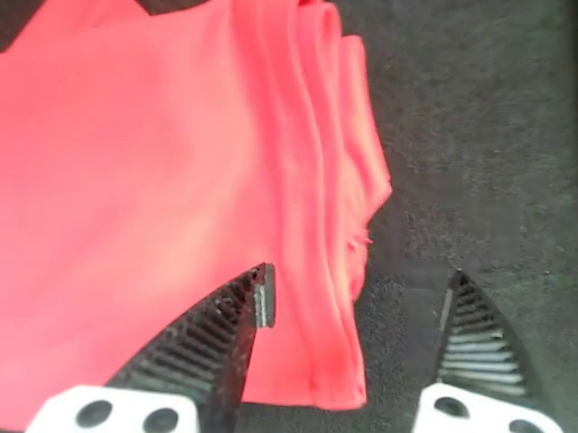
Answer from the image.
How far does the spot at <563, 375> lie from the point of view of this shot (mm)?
About 184 millimetres from the camera.
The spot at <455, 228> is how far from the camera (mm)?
I'd say 167 millimetres.
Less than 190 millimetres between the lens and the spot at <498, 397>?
yep
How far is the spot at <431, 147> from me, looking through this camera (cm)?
It's about 15.8 centimetres away.
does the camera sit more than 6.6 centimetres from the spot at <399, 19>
yep
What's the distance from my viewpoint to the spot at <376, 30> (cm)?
That's 14.8 centimetres.
